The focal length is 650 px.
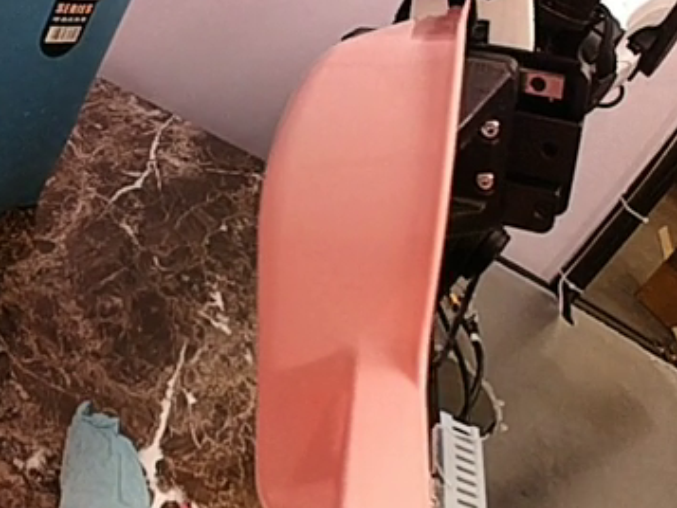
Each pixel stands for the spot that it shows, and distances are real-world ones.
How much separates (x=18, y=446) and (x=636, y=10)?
0.473 metres

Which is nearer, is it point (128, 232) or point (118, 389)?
point (118, 389)

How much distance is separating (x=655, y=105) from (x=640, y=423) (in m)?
0.371

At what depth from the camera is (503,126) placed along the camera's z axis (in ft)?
0.737

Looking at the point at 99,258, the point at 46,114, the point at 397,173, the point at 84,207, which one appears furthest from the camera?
the point at 84,207

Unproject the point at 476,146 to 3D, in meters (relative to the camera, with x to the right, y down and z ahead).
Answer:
(0.049, -0.038, 0.227)

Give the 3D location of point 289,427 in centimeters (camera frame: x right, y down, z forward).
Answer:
(-1.0, 3.4, 12.6)

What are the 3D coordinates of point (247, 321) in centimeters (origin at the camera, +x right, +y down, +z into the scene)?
(-6.8, 5.0, 48.2)

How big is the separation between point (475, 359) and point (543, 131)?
0.381m

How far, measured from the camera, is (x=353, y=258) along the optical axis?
0.110 meters

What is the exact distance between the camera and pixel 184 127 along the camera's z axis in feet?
2.191

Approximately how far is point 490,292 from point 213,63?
41.1 cm

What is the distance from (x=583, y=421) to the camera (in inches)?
23.86

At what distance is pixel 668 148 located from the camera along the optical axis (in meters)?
0.707

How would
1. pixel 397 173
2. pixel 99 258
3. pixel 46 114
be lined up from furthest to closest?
pixel 99 258, pixel 46 114, pixel 397 173

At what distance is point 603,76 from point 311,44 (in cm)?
42.7

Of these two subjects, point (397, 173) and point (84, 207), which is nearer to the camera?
point (397, 173)

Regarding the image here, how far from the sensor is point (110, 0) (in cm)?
33.3

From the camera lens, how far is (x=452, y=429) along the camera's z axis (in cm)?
50.0

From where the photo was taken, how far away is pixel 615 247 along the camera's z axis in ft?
2.555

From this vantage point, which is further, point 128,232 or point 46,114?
point 128,232

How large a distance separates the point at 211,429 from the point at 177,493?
0.056 metres

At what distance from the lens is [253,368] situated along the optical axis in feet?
1.465
